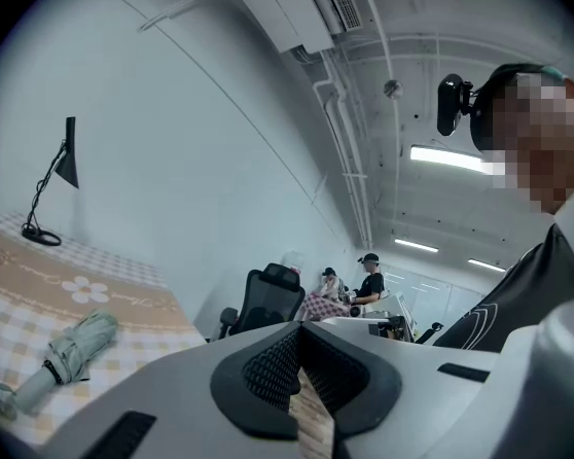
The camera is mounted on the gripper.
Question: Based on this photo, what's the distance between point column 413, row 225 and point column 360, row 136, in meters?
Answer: 3.23 m or so.

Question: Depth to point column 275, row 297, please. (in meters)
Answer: Roughly 1.18 m from the viewpoint.

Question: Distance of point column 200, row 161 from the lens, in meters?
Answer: About 1.06 m.

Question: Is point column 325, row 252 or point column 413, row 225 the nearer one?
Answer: Pretty sure it's point column 325, row 252.

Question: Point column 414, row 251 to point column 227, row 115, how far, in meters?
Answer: That's roughly 5.44 m.

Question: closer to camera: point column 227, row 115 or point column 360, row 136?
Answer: point column 227, row 115

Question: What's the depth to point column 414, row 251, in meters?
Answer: I'd say 3.89 m.

